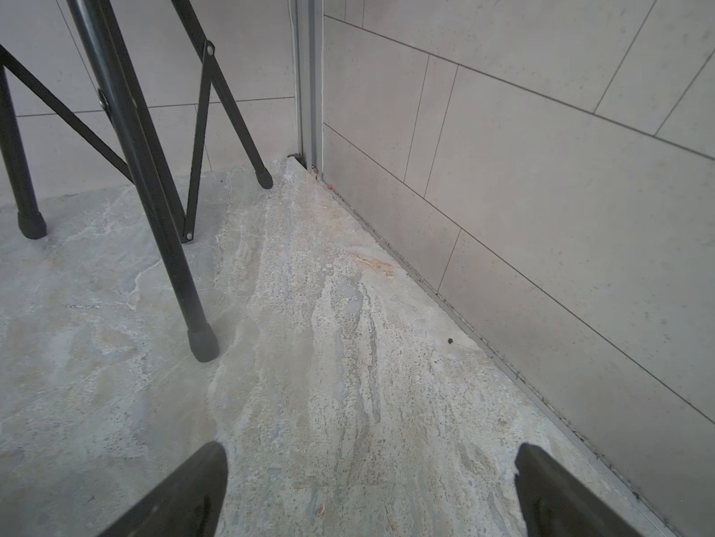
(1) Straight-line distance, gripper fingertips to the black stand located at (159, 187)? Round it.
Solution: The black stand located at (159, 187) is 7 inches away.
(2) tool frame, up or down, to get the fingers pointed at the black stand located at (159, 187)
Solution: To aim directly at the black stand located at (159, 187), the end effector must shift, in its own frame, up.
